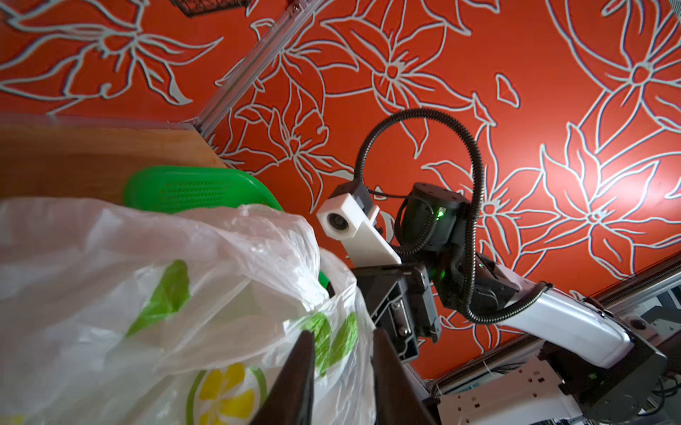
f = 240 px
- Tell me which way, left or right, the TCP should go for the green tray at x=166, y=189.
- left
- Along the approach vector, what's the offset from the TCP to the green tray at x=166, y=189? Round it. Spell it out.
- twenty-four centimetres
